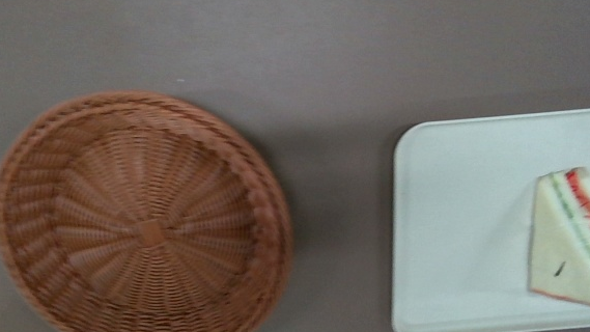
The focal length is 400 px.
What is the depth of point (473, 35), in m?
0.383
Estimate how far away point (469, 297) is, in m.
0.484
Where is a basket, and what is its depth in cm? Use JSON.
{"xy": [141, 226], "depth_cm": 43.3}
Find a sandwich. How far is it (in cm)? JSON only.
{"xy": [571, 244], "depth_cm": 39.9}
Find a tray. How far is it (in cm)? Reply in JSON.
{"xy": [457, 222], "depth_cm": 44.9}
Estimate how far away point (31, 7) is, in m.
0.370
